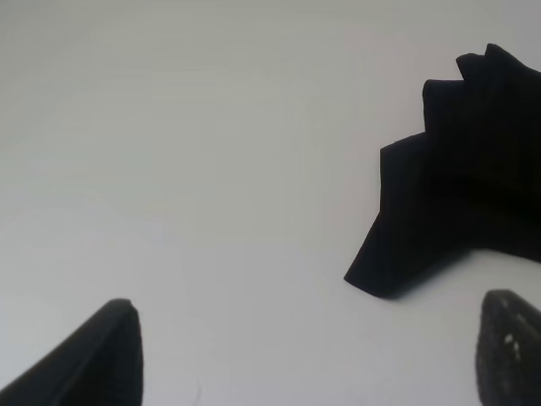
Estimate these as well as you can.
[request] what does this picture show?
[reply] it shows a dark, cloth-like item on a plain pale surface, seen from between the fingers of a gripper.
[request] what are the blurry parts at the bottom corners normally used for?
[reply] they look like gripper fingers, which are used for grasping and holding things.
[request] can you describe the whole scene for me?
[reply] a plain, pale grey-white surface fills most of the view, with a black, fabric-like item lying at the right and running out of frame. two dark, blurry gripper fingers poke in at the bottom left and bottom right corners.
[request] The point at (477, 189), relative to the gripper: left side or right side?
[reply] right
